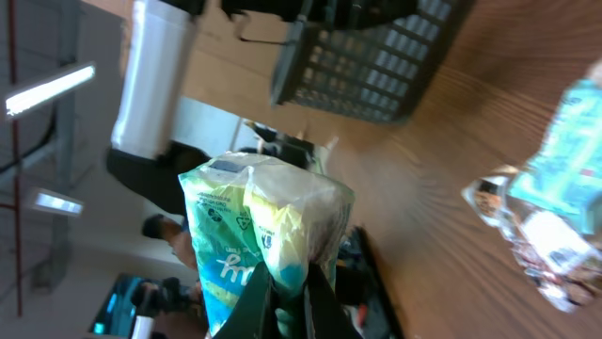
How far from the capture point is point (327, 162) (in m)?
1.05

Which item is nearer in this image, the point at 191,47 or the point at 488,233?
the point at 191,47

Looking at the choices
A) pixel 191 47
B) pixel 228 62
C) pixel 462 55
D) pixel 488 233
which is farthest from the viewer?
pixel 228 62

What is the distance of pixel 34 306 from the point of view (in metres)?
3.44

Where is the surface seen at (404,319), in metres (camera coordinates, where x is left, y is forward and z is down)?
(-0.164, 0.465, 0.233)

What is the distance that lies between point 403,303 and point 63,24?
3414 mm

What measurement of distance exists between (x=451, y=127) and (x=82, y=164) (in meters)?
3.89

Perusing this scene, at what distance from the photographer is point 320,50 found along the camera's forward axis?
525mm

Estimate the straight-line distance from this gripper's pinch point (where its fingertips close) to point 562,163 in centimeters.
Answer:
29.0

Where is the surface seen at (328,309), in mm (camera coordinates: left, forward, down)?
(-6, 64, 30)

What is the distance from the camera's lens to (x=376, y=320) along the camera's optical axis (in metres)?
0.49

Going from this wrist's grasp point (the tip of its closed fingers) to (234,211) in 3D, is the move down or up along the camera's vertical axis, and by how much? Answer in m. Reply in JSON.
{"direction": "up", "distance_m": 0.020}

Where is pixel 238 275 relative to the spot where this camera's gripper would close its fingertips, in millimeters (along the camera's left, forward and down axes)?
(21, 11, 3)

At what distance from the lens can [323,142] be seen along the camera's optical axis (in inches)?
40.77

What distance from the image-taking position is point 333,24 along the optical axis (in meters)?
0.34

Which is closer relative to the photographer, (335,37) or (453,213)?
(453,213)

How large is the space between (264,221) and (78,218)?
14.759ft

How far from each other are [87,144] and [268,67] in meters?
3.22

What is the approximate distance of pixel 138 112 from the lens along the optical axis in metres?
0.37

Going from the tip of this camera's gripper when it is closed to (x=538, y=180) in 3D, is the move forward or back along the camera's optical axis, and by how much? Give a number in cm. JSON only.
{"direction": "forward", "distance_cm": 18.2}

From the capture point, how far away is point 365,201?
0.70 m

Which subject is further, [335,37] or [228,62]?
[228,62]

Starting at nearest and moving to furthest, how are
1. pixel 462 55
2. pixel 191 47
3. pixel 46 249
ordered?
pixel 191 47, pixel 462 55, pixel 46 249

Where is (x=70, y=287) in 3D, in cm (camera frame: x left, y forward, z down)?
(282.4, 373.6, 148.0)

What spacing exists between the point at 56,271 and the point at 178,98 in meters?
4.50

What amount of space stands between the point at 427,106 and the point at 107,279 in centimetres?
466.8

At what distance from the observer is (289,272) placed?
0.273 feet
